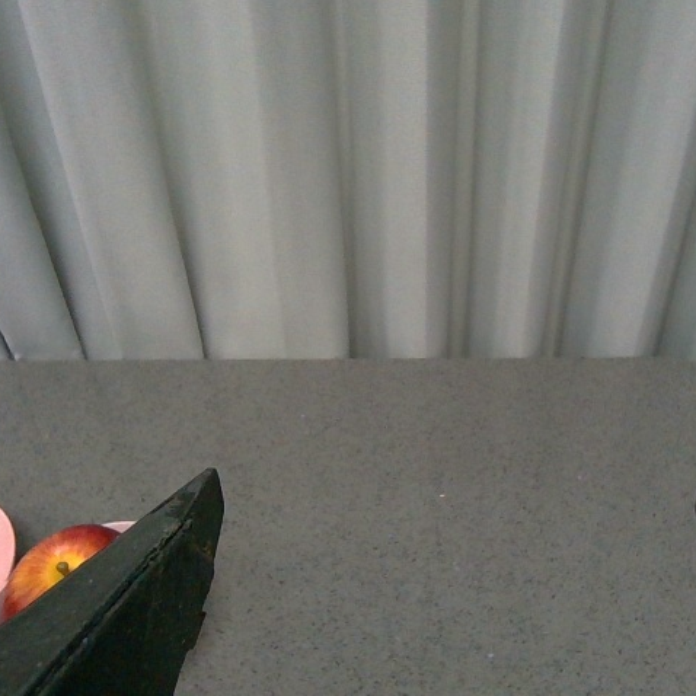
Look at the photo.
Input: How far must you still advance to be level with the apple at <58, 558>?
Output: 156 mm forward.
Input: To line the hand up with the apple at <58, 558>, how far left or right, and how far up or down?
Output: Move 210 mm to the left and 204 mm down.
